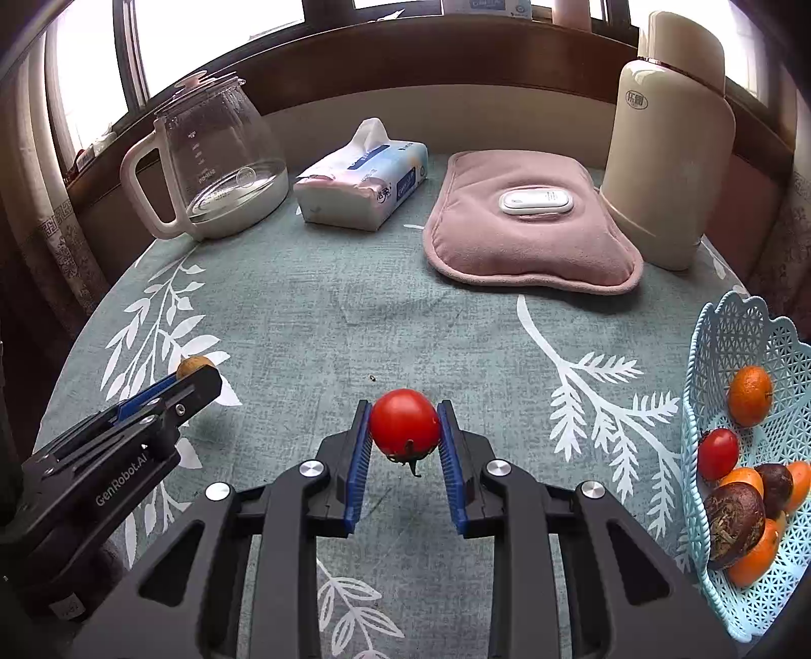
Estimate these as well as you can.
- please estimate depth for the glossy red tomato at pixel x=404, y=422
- Roughly 3.9 inches
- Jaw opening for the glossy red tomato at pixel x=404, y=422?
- Roughly 0.9 inches
